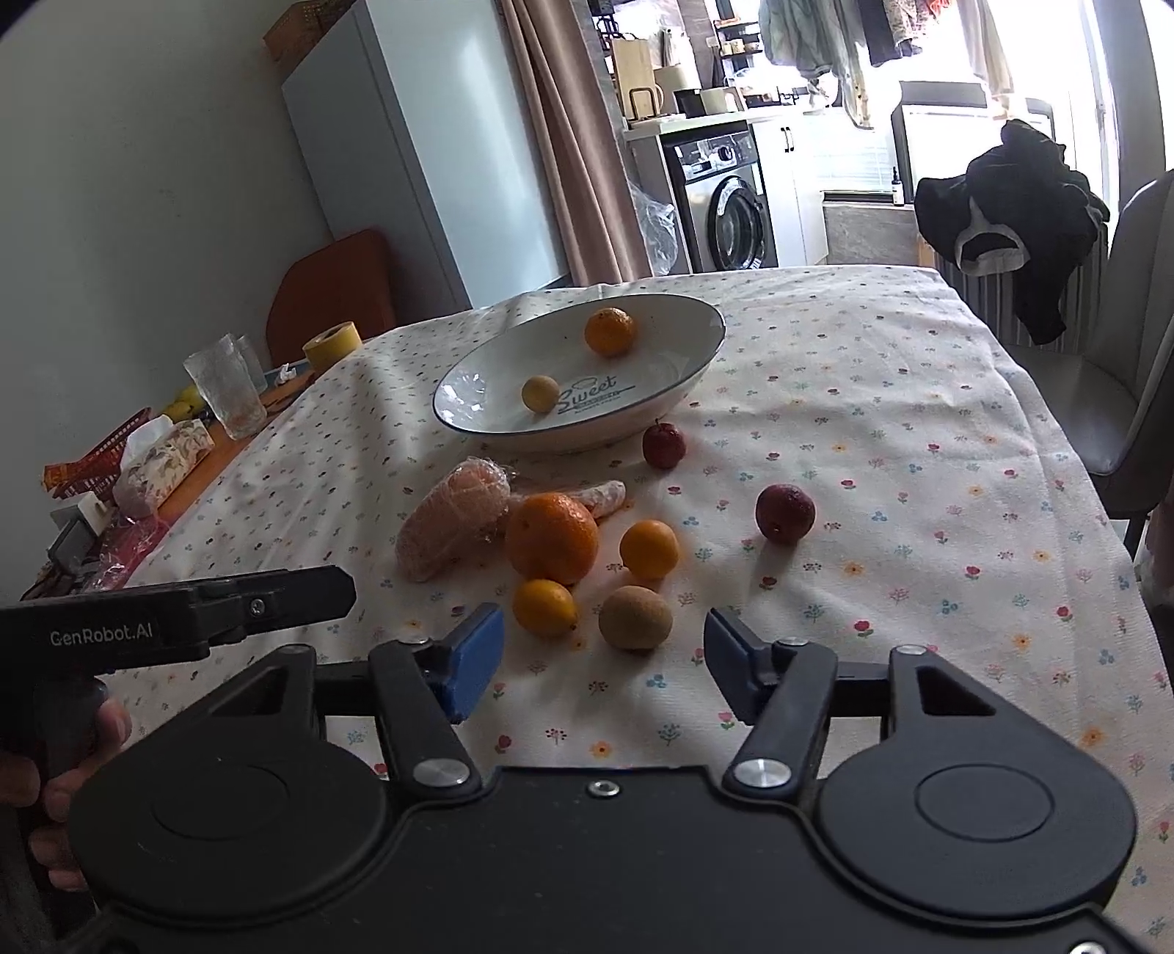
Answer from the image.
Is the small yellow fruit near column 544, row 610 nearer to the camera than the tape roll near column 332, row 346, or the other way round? The small yellow fruit.
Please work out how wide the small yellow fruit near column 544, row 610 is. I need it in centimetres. 2.7 centimetres.
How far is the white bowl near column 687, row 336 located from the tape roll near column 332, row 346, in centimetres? 49.3 centimetres.
